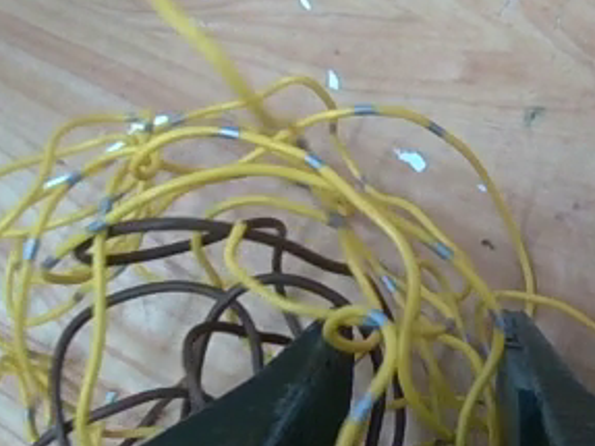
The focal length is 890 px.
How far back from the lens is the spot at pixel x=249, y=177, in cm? 19.2 cm
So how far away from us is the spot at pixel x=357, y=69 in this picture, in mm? 189 mm
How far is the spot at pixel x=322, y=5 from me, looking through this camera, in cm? 19.7 cm
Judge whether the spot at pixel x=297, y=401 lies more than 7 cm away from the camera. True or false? true
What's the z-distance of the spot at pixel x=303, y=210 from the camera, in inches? 6.9 in
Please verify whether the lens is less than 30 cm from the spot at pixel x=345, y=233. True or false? true
